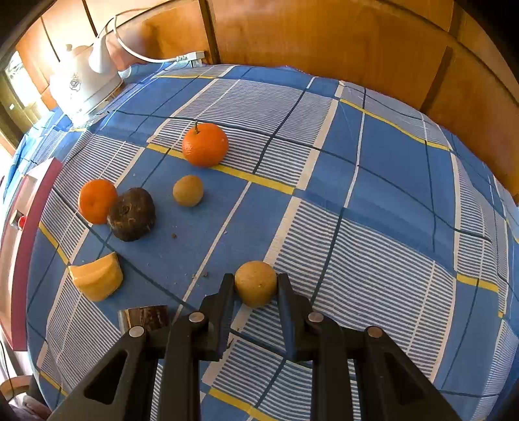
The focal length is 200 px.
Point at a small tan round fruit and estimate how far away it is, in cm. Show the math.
Pixel: (255, 278)
Edge pixels: (237, 292), (275, 274)
Apparent size = √((275 - 237)² + (292 - 274)²) = 42 px
Physical size ≈ 2.4 cm
Depth = focal length × physical size / apparent size = 200 × 2.4 / 42 = 11.4 cm
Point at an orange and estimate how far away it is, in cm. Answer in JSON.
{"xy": [98, 195], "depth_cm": 13.0}
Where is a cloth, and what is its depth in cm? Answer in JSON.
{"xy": [336, 185], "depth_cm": 14.9}
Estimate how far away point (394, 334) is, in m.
0.102
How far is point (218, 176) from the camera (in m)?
0.162
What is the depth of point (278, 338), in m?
0.110
